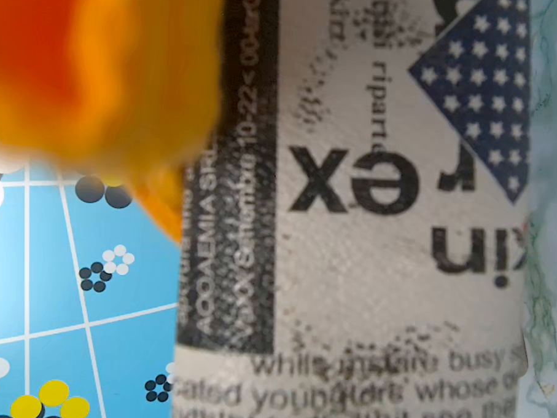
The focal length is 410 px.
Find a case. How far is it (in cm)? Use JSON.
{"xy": [352, 231], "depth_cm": 6.2}
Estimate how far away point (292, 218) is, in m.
0.061
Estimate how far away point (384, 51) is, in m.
0.064
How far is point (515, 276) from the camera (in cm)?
6.9
